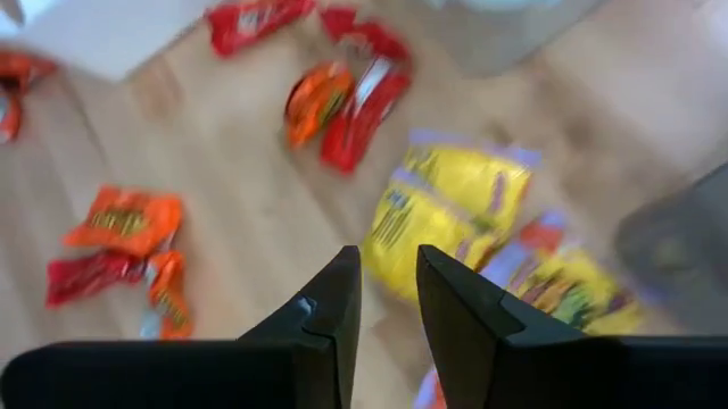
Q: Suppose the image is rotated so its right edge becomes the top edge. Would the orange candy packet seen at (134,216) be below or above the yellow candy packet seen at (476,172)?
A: Below
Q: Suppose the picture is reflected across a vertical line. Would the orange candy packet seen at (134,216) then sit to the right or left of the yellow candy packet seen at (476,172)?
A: Right
